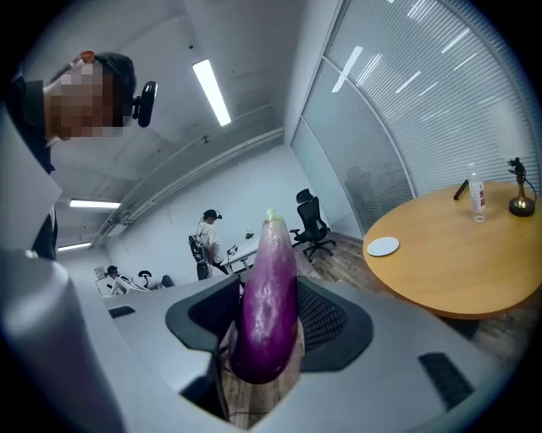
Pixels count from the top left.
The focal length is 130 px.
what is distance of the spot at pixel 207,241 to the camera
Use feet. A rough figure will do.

about 6 feet

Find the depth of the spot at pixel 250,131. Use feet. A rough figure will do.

about 10 feet

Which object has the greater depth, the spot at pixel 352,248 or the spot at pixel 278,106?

the spot at pixel 278,106

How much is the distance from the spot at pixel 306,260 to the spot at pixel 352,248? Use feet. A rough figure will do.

about 3 feet

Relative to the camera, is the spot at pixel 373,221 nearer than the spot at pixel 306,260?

yes

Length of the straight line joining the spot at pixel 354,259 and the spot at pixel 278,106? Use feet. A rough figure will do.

about 11 feet

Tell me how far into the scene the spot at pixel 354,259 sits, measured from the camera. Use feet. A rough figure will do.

about 5 feet

